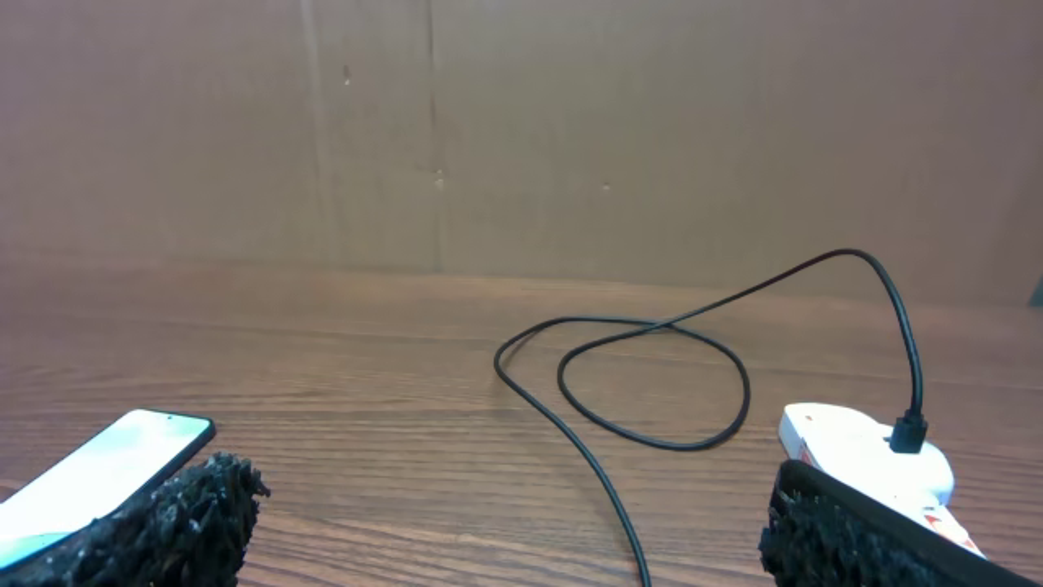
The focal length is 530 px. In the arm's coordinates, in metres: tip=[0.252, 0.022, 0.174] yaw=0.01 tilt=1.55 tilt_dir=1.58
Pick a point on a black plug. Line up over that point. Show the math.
Black plug: pixel (910, 426)
Spot straight below the gripper: below the picture
Gap right in the picture ≈ 0.207 m
Gap up in the picture ≈ 0.150 m
Picture right, in the arm's axes = (cos(yaw), sin(yaw)) = (cos(0.01), sin(0.01)) = (1.000, 0.010)
Picture up, in the arm's axes = (-sin(yaw), cos(yaw)) = (-0.010, 1.000)
Move = gap right × picture right + gap up × picture up = 0.207 × (1.000, 0.010) + 0.150 × (-0.010, 1.000) = (0.205, 0.152) m
Goal = tip + move = (0.252, 0.022) + (0.205, 0.152) = (0.457, 0.174) m
Length of the move = √(0.205² + 0.152²) = 0.255 m
Lined up already (within 0.02 m)? 0.255 ≥ 0.02, so no
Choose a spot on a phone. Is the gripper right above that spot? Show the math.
Phone: pixel (136, 454)
Spot straight below the gripper: below the picture
Gap right in the picture ≈ -0.257 m
Gap up in the picture ≈ 0.197 m
Picture right, in the arm's axes = (cos(yaw), sin(yaw)) = (cos(0.01), sin(0.01)) = (1.000, 0.010)
Picture up, in the arm's axes = (-sin(yaw), cos(yaw)) = (-0.010, 1.000)
Move = gap right × picture right + gap up × picture up = -0.257 × (1.000, 0.010) + 0.197 × (-0.010, 1.000) = (-0.259, 0.194) m
Goal = tip + move = (0.252, 0.022) + (-0.259, 0.194) = (-0.007, 0.216) m
Length of the move = √((-0.259)² + 0.194²) = 0.324 m
Lined up (within 0.02 m)? 0.324 ≥ 0.02, so no
